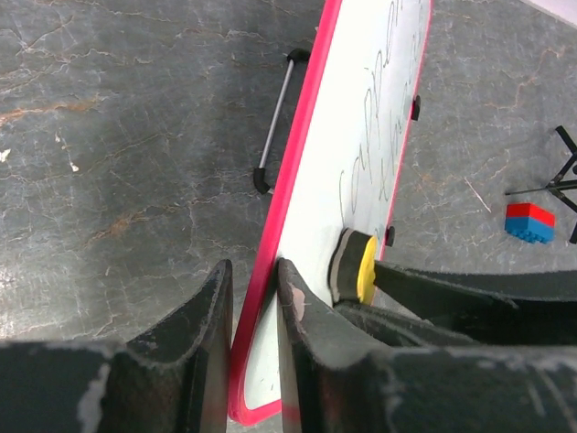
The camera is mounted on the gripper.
<question>Looking at this photo, what's the depth of the spot at pixel [80, 282]?</question>
<answer>29.4 cm.</answer>
<question>Estimate the depth separation of the spot at pixel [454, 226] relative to the spot at pixel [259, 110].</question>
<answer>13.8 cm.</answer>
<question>Less than 64 cm from the camera: is that where the spot at pixel [82, 253] is? Reply YES or NO.</question>
<answer>YES.</answer>
<question>50 cm: is the spot at pixel [196, 278] farther than that from the camera? Reply YES or NO.</question>
<answer>NO.</answer>
<question>what's the real distance the spot at pixel [298, 244] to the spot at pixel [80, 282]</question>
<answer>21.4 cm.</answer>
<question>please estimate depth for the spot at pixel [298, 244]</question>
<answer>16.2 cm.</answer>
<question>Guess how far the spot at pixel [299, 143] is from the lens.</question>
<answer>14.7 cm.</answer>
